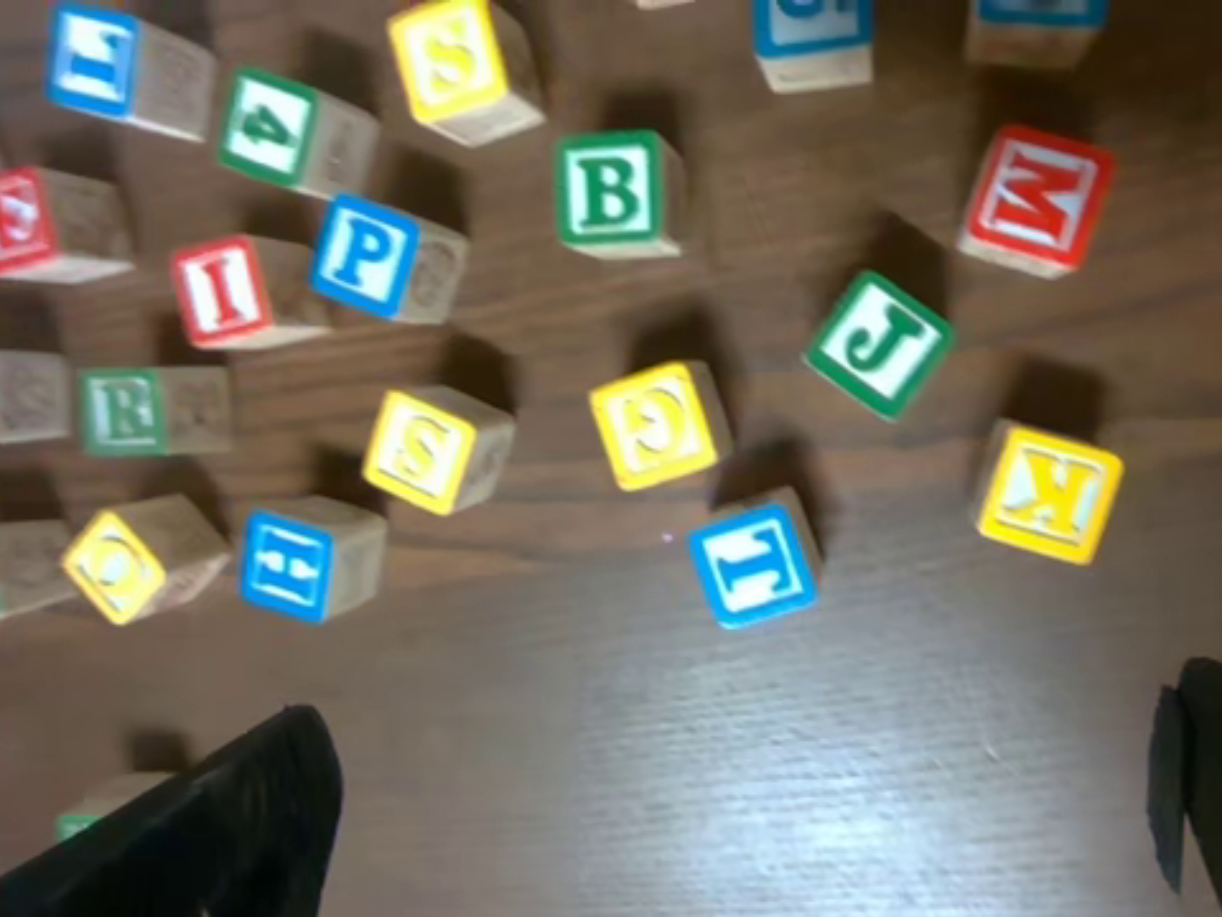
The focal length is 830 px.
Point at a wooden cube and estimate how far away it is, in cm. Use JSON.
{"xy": [253, 306], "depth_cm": 25.3}
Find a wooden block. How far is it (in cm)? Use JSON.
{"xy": [143, 559], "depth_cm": 27.1}
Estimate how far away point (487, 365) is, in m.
0.273
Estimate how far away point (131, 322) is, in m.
0.296
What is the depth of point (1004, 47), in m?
0.222
